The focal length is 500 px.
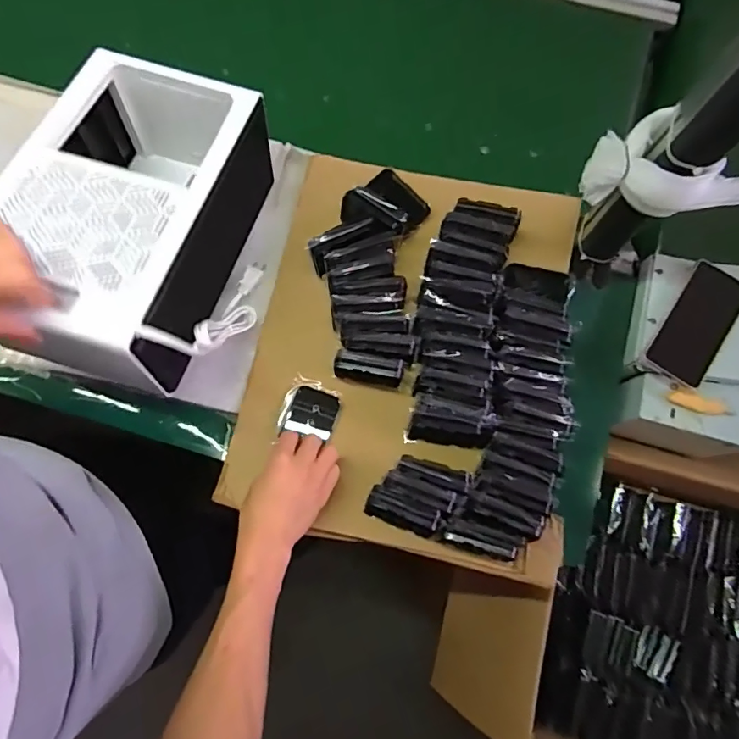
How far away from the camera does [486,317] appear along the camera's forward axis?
60.0 cm

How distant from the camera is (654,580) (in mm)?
755

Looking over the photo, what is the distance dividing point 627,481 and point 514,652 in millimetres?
313

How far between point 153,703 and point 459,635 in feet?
1.43

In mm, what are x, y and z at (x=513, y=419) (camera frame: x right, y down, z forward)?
(165, 57, 571)

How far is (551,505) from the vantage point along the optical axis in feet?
1.76

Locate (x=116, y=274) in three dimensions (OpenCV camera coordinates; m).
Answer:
(-0.244, -0.092, 0.478)

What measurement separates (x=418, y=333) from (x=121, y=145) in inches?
19.47

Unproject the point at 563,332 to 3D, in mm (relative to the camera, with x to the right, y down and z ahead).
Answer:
(233, -44, 596)

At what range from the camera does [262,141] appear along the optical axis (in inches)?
24.91

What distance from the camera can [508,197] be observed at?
0.68 metres

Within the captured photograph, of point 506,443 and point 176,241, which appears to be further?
point 506,443

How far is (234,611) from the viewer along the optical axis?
1.425 feet

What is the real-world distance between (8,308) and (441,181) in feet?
1.75

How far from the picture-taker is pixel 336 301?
594 mm

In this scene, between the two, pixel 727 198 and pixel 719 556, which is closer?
pixel 727 198

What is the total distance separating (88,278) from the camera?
1.543 feet

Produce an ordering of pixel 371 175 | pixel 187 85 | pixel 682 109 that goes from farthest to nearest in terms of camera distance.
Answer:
pixel 371 175 > pixel 187 85 > pixel 682 109

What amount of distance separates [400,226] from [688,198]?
1.008ft

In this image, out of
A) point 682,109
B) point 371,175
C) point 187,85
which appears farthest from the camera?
point 371,175

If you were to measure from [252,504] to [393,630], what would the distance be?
1106mm

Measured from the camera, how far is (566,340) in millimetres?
594

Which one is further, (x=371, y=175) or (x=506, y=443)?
(x=371, y=175)
